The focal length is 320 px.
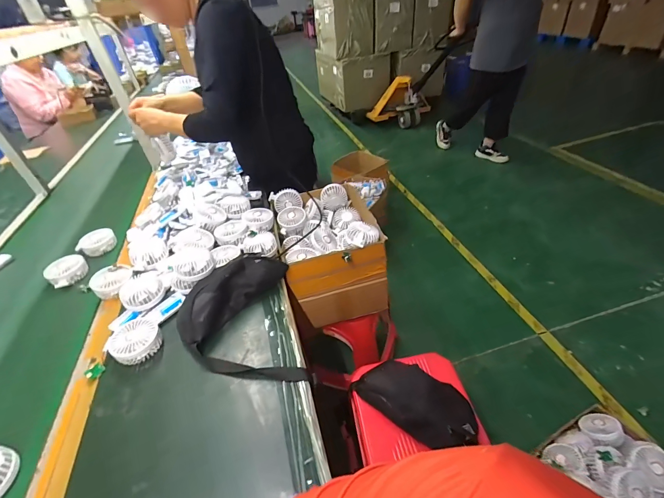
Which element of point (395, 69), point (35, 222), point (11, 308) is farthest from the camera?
point (395, 69)

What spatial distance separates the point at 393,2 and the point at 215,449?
106.78 inches

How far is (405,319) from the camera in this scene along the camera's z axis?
1494 millimetres

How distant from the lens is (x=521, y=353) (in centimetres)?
122.2

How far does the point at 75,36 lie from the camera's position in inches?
36.43

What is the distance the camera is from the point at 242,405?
21.63 inches

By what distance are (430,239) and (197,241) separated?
4.366ft

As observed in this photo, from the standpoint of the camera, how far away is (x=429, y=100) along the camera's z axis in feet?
8.522

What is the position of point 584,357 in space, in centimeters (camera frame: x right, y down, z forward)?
(103.5, 44.8, 130.3)

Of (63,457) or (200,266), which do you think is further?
(200,266)

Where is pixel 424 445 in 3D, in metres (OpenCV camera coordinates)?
(0.201, 0.430, 0.694)

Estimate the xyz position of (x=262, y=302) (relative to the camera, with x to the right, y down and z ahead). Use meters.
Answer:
(-0.156, 0.119, 0.708)

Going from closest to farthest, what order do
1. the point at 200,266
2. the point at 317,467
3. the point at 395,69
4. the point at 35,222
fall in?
the point at 317,467
the point at 200,266
the point at 35,222
the point at 395,69

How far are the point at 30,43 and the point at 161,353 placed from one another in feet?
2.602

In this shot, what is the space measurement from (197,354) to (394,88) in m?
2.623

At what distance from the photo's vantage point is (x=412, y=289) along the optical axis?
5.164 ft

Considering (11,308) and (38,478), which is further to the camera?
(11,308)

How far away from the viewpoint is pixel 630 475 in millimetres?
697

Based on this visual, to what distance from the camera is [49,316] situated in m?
0.769

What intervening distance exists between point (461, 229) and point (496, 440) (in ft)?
3.708

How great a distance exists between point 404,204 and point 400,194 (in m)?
0.116

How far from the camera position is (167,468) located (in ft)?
1.584
